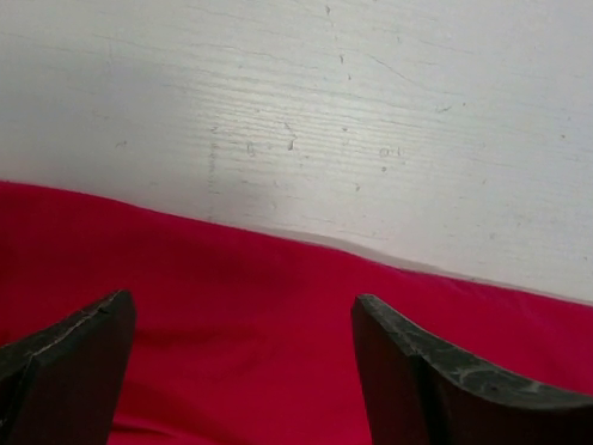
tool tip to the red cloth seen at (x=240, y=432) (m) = 0.095
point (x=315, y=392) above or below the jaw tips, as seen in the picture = below
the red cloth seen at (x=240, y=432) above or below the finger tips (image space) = below
